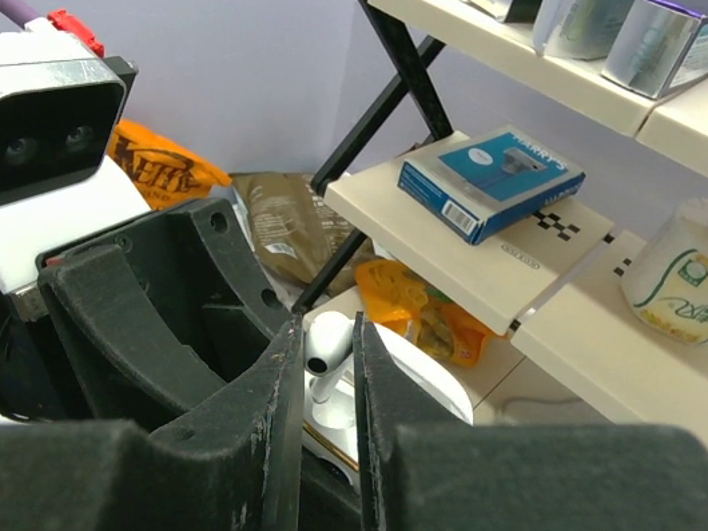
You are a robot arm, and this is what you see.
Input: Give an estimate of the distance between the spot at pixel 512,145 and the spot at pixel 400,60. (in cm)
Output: 18.7
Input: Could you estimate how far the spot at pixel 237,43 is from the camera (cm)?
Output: 73.1
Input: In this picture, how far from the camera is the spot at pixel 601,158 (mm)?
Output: 667
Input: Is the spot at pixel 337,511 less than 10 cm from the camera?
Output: No
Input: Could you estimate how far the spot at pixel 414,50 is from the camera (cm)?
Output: 51.6
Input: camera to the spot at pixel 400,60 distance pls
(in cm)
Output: 51.6
